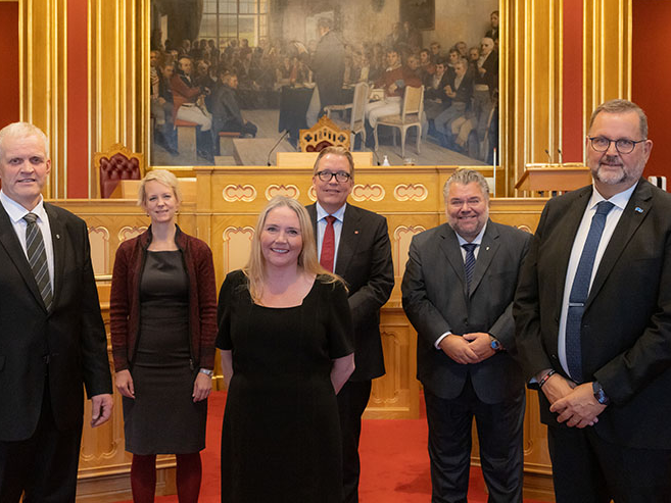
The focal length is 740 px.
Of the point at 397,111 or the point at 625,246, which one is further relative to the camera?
the point at 397,111

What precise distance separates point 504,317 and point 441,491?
761 millimetres

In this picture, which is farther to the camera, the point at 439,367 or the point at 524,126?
the point at 524,126

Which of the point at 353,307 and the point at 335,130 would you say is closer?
the point at 353,307

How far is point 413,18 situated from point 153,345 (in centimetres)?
788

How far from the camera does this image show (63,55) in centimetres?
917

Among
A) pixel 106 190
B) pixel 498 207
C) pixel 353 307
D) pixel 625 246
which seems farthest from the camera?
pixel 106 190

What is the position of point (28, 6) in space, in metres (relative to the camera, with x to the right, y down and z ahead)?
(-3.84, -3.06, 9.14)

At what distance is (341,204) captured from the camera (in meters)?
3.09

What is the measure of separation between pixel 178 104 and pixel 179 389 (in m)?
7.30

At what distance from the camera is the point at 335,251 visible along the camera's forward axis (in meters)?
3.09

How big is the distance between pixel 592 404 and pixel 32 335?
63.6 inches

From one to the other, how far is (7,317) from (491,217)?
13.5ft

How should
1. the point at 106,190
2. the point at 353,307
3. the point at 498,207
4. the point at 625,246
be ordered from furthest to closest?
the point at 106,190
the point at 498,207
the point at 353,307
the point at 625,246

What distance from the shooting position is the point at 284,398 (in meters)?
2.20

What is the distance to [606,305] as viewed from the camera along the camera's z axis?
2.11 metres

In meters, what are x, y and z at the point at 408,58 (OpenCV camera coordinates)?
(0.95, -2.54, 9.78)

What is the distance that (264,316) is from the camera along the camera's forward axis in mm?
2193

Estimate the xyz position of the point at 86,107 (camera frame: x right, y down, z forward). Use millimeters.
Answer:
(-3138, -1813, 9236)

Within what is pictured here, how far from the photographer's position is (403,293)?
3.26 meters

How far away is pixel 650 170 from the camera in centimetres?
1107

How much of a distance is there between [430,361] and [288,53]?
24.3 feet

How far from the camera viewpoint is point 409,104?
32.1 feet
